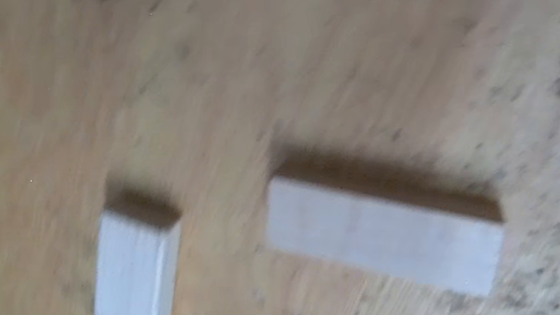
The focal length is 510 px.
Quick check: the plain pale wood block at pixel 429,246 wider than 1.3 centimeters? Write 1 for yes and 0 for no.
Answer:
1
